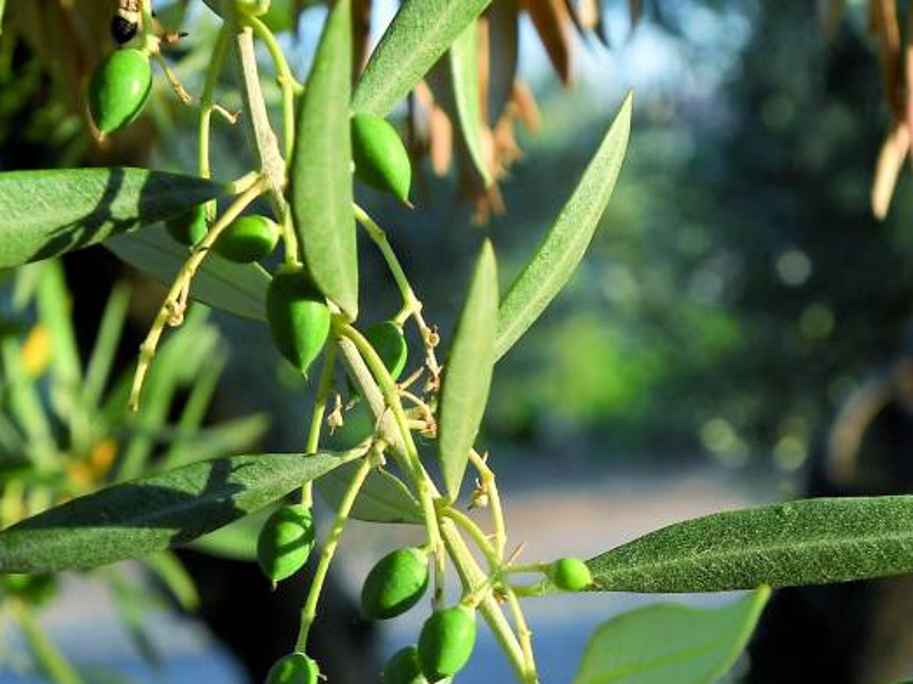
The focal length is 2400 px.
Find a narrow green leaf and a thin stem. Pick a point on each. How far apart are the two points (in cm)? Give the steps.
Narrow green leaf: at (809, 545), depth ≈ 31.6 cm
Thin stem: at (182, 288), depth ≈ 32.3 cm
Gap across the image ≈ 9.0 cm
Depth gap = 32.3 - 31.6 = 0.7 cm
Straight-line distance = √(gap across the image² + depth gap²) = √(9.0² + 0.7²) = 9.0 cm
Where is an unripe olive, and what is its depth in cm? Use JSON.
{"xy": [297, 318], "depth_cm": 30.3}
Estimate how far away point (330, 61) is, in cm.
27.3
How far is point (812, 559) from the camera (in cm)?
31.6
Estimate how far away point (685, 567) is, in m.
0.324
